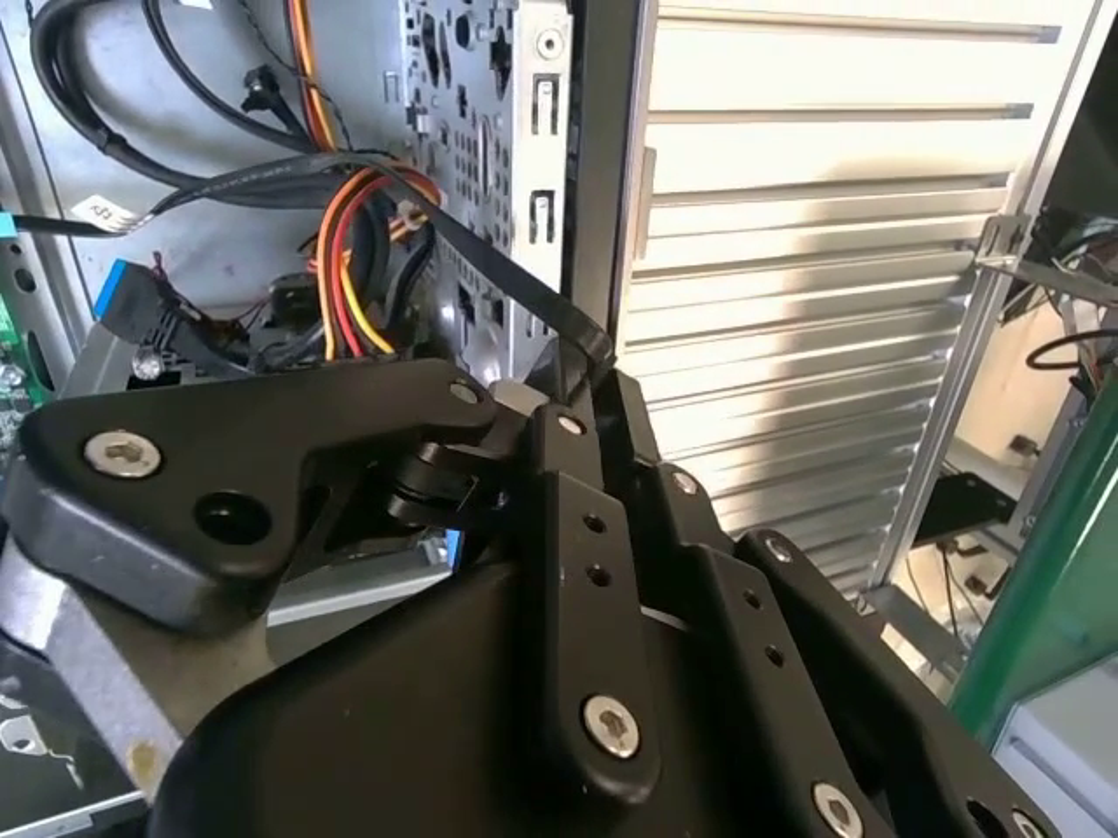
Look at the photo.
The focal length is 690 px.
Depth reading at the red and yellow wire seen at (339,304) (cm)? 15.9 cm
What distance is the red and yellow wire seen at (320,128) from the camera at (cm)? 22.1 cm
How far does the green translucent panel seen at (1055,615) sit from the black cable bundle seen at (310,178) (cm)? 43.9 cm
